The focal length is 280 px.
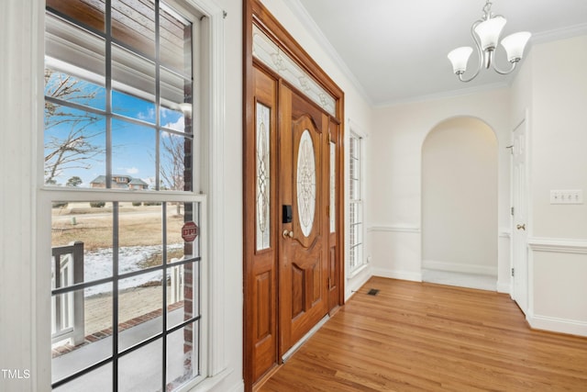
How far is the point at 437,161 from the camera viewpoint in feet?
16.3

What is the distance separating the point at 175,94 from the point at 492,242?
5.18 m

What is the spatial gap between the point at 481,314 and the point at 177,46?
12.1 feet

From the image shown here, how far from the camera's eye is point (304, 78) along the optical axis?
8.39ft

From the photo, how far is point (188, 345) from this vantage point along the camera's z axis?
4.65 ft

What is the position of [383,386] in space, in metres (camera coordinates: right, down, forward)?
(0.60, 1.27, 1.87)

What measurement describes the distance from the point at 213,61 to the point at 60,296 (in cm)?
121

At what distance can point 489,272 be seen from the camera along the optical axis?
4605 mm

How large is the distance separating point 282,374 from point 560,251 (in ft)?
9.11

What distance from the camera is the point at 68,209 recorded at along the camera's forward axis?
957mm

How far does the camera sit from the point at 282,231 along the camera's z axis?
2127mm

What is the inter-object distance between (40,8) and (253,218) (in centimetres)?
130

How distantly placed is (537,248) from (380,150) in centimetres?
244

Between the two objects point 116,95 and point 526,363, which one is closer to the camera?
point 116,95

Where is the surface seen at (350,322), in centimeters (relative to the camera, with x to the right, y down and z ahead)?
(58, 129, 284)

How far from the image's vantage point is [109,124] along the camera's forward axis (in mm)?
1087

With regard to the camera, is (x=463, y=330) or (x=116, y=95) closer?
(x=116, y=95)

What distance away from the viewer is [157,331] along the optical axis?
1257 mm

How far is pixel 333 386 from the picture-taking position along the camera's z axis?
1860 mm

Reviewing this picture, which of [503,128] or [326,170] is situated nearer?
[326,170]

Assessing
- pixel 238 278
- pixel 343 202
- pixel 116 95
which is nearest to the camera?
pixel 116 95

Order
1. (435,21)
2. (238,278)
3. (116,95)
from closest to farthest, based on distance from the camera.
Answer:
(116,95), (238,278), (435,21)

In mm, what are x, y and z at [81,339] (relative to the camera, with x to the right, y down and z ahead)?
(-771, 519, 1013)
